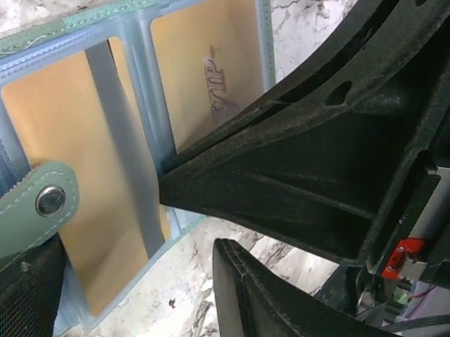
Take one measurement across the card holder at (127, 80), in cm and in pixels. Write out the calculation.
Actual size ≈ 9.7 cm
Edges: (73, 17), (152, 260)
Size in the image = √((152 - 73)² + (260 - 17)²) = 256 px
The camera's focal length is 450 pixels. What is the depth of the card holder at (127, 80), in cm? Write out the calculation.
Depth = focal length × actual size / size in the image = 450 × 9.7 / 256 = 17.1 cm
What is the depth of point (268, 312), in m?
0.085
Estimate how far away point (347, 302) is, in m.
0.360
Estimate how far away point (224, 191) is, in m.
0.170
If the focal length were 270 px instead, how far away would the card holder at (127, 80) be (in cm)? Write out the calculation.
Depth = focal length × actual size / size in the image = 270 × 9.7 / 256 = 10.2 cm
